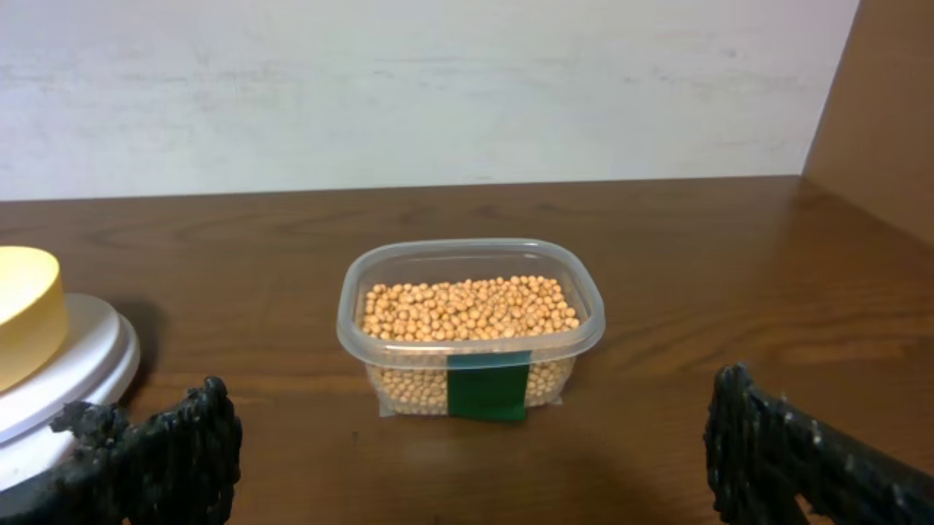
### Find: distance between gripper tips and the pale-yellow bowl located at (34, 314).
29.5 cm.

### How far do the fingertips need to slide left or right to match up with the white scale located at (85, 374)?
22.7 cm left.

### Determine if the green label located at (485, 388) is positioned left of the end effector. Answer yes or no.
No.

### How much farther forward along the approach axis is the white scale located at (85, 374) than the fingertips?
15.4 cm.

### What's the along-axis gap between the gripper tips and the green label located at (485, 388)?
15.0 cm.

